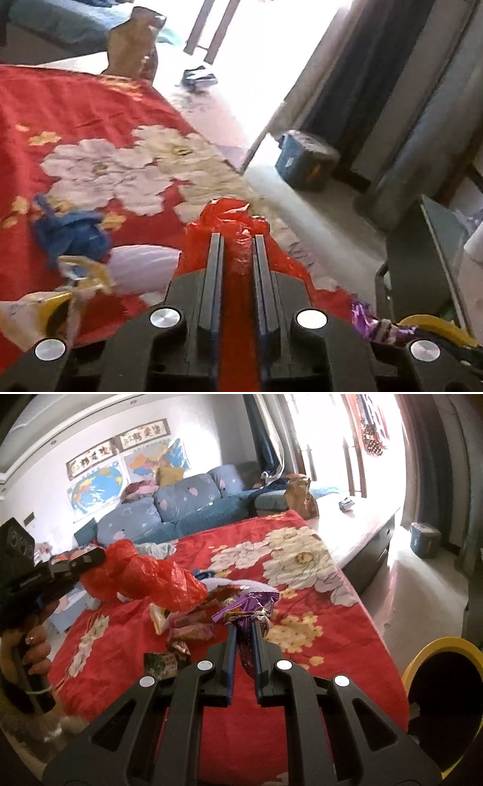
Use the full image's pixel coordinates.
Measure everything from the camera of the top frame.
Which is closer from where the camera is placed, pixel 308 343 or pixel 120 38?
pixel 308 343

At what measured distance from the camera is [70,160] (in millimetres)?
424

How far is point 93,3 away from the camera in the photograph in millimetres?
1780

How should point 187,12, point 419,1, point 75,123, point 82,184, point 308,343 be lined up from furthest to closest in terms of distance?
1. point 187,12
2. point 419,1
3. point 75,123
4. point 82,184
5. point 308,343

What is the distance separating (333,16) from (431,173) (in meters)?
1.061

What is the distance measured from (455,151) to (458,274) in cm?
111.6

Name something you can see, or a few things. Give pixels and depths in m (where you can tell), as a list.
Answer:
- yellow packet (34,308): 0.220 m
- blue cloth (71,236): 0.300 m
- red plastic bag (228,218)
- white foam sleeve (144,265): 0.288 m

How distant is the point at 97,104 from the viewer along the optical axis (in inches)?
22.62

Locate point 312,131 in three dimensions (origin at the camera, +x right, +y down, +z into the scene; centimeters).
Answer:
(42.9, -38.9, 219.9)

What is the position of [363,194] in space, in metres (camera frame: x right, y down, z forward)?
(0.742, 0.001, 2.158)

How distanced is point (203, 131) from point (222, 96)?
16.61 inches

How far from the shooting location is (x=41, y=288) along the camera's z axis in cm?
26.1

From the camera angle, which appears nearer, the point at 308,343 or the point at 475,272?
the point at 308,343

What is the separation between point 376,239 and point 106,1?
2119 mm

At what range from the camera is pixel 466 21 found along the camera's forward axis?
1.563 metres

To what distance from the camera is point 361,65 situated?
76.61 inches

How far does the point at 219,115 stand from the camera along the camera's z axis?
1.231 m

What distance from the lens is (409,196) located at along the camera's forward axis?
1.941 metres
